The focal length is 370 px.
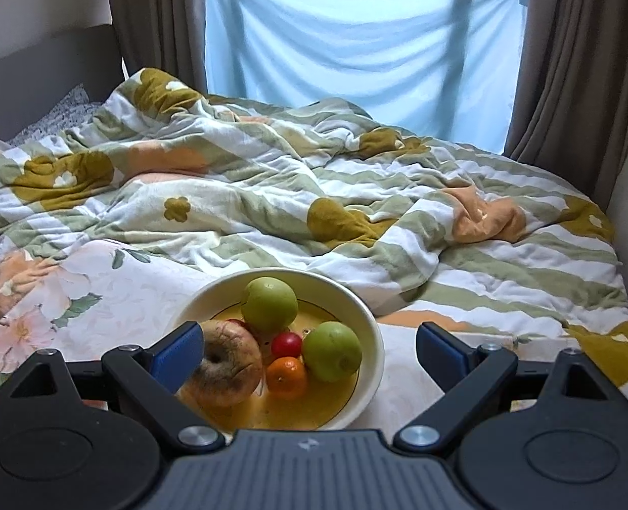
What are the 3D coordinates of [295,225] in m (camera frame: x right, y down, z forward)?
(-0.039, -0.060, 0.775)

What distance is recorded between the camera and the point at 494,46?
1.12m

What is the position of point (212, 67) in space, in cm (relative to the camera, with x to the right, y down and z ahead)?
(-44.7, -82.6, 147.9)

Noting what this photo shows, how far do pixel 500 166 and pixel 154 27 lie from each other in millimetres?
1409

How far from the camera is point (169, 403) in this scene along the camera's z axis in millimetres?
68

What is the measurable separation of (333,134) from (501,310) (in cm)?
72.7

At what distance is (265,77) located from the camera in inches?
58.48

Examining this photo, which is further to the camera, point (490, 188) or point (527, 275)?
point (490, 188)

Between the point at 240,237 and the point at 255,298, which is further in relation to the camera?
the point at 240,237

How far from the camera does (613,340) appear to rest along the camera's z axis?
18.02 inches

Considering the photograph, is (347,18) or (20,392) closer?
(20,392)

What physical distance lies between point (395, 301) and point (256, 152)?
55.7 centimetres

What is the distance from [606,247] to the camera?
734 mm

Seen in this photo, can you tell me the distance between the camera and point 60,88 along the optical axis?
1138 mm

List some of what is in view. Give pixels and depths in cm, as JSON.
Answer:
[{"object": "big brown wrinkled apple", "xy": [226, 368], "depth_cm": 26.9}, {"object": "small red fruit", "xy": [286, 344], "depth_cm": 32.4}, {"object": "white bowl", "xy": [369, 332], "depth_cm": 33.9}, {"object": "small orange", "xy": [286, 377], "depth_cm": 29.3}]

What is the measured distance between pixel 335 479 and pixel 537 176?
123.7 centimetres

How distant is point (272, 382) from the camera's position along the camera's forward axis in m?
0.29

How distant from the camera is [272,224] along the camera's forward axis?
78.8cm
